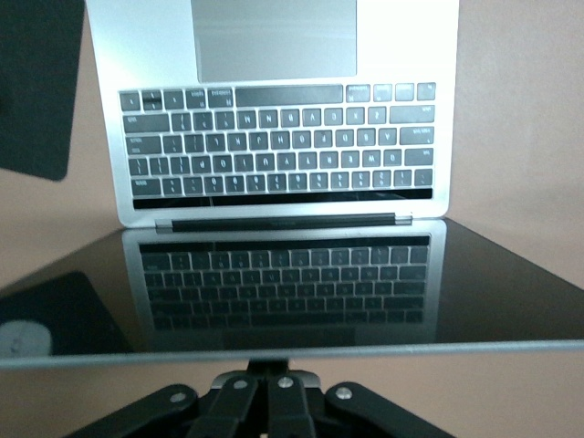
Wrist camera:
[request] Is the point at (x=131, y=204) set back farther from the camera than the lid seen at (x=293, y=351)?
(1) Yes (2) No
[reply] 1
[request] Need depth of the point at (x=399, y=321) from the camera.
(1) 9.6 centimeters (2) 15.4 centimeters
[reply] 2
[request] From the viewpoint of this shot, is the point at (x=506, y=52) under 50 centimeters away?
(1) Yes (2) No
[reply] 1
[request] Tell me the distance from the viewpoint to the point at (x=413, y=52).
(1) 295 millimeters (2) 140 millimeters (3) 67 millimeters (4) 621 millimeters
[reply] 1
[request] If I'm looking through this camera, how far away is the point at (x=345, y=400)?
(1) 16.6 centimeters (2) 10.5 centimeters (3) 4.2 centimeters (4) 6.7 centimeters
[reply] 2
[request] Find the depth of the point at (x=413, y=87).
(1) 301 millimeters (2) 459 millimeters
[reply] 1
